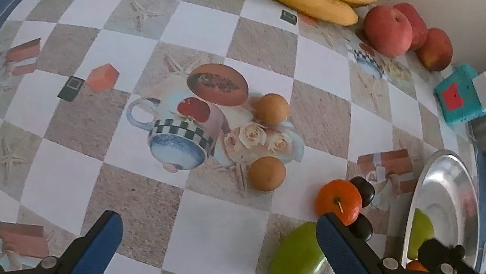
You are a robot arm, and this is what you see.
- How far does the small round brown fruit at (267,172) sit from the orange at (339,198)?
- Around 0.057m.
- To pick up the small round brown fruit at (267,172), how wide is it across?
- About 0.027m.
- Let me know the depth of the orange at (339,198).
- 0.149m from the camera.
